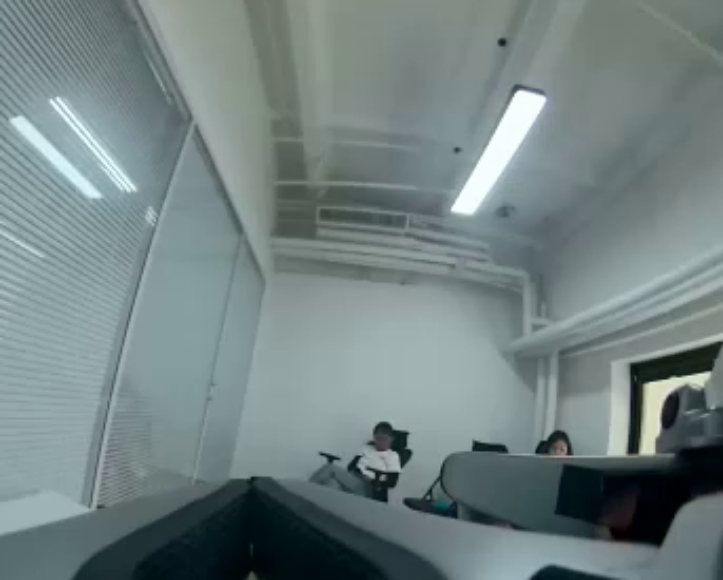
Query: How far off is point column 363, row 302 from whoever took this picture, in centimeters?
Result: 354.2
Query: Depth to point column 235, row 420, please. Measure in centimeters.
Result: 254.2
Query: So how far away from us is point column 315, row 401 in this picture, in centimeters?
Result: 305.5
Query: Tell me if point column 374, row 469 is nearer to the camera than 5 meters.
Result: yep
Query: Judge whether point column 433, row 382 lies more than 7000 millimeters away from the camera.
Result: nope
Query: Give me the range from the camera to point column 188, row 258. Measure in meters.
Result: 1.417
